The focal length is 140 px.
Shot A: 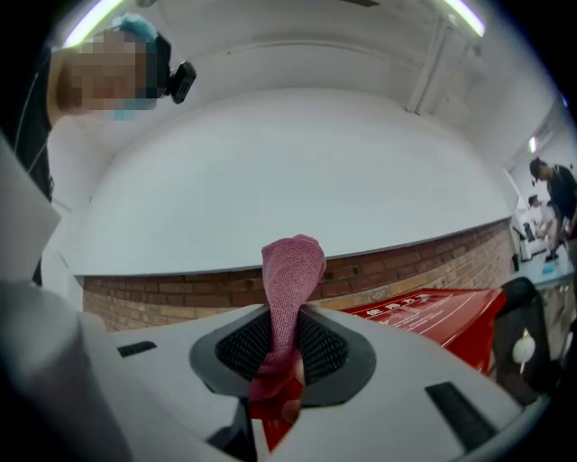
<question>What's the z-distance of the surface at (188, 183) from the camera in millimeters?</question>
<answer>503</answer>
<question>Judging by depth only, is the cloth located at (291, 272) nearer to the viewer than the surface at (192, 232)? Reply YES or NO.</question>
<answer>YES</answer>
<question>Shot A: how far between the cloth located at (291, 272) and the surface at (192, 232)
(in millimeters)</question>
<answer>495</answer>
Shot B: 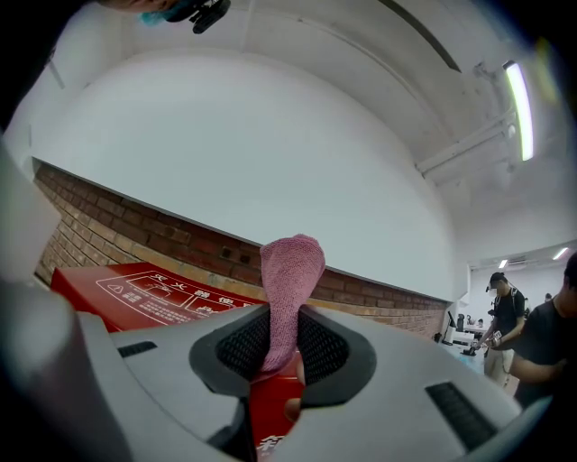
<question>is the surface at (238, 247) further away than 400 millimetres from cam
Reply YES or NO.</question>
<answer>YES</answer>
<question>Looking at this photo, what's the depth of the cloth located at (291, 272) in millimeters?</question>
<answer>101</answer>
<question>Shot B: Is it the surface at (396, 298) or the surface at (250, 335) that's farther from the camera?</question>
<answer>surface at (396, 298)</answer>
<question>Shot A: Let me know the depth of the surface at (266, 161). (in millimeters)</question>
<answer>509</answer>
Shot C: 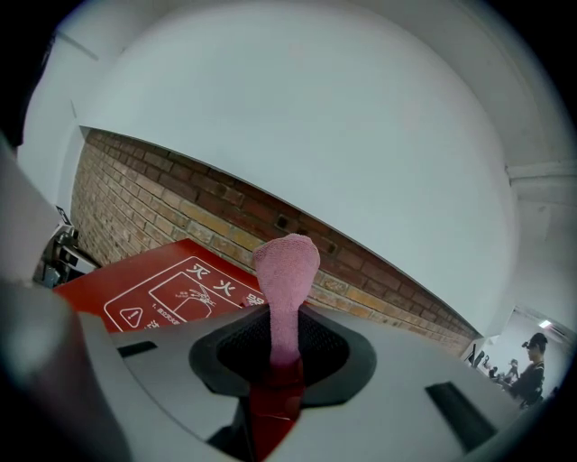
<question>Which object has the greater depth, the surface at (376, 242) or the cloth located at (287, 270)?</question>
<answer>surface at (376, 242)</answer>
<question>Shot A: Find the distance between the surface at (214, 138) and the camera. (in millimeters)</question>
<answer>578</answer>
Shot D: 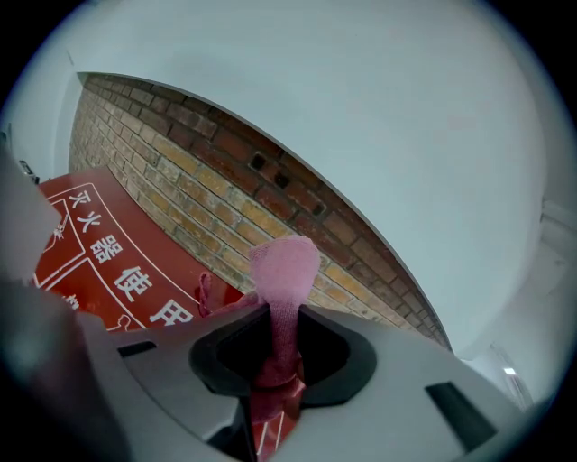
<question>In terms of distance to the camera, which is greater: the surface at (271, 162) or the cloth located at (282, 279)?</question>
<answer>surface at (271, 162)</answer>
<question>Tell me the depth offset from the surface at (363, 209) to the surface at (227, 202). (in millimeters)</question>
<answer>166</answer>
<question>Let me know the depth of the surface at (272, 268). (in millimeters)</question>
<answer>102</answer>
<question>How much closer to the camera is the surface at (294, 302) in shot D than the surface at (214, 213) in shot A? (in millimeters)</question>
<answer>373</answer>
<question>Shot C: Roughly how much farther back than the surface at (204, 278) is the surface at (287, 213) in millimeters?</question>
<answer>310</answer>
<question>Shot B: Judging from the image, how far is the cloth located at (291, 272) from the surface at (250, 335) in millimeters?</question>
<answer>52</answer>
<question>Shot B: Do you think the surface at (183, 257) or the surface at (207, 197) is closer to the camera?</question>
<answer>surface at (207, 197)</answer>
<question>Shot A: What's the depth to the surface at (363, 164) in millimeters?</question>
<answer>514</answer>
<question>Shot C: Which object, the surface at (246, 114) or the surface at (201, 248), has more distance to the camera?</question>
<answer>surface at (246, 114)</answer>
